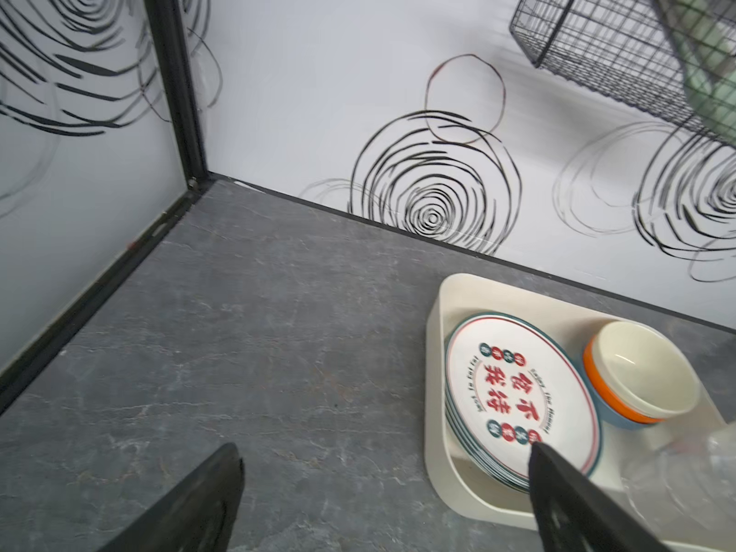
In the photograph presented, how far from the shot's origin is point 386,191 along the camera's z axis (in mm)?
574

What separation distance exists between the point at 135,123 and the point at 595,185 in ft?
2.31

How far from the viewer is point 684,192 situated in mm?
485

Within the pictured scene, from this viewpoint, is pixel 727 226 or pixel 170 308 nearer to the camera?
pixel 170 308

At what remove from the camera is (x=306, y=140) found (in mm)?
542

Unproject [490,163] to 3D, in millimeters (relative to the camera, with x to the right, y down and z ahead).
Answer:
(210, -177, 515)

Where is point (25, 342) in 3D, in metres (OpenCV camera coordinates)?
(-0.367, 0.067, 0.355)

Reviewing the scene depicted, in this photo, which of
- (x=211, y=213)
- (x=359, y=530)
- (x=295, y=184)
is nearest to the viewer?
(x=359, y=530)

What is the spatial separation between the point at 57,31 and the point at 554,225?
709 mm

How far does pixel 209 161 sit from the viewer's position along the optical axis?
0.59m

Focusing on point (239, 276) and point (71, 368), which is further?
point (239, 276)

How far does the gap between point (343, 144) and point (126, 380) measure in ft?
1.39

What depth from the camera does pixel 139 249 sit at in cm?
43.7

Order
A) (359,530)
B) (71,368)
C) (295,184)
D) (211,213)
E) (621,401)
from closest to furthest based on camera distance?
(359,530) → (71,368) → (621,401) → (211,213) → (295,184)

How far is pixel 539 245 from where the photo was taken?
591mm

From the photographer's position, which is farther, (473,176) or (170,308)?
(473,176)

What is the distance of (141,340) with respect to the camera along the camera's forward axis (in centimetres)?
34.9

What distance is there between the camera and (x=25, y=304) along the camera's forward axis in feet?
1.14

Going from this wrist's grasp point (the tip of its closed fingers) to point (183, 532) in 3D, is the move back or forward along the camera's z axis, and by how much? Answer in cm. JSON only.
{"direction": "back", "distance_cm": 2.4}

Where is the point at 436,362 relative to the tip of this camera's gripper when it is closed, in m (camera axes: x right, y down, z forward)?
(0.070, 0.034, 0.234)

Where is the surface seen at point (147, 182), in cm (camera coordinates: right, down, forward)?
(-32.6, -13.0, 48.5)

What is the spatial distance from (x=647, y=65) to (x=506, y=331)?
38.4cm

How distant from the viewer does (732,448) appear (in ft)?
0.84

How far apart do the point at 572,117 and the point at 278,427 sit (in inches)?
21.99

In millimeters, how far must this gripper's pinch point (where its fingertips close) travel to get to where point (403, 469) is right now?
261

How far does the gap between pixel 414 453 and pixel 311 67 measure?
1.676 feet

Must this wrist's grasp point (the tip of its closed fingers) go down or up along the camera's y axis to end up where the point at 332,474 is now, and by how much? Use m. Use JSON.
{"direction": "down", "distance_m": 0.128}
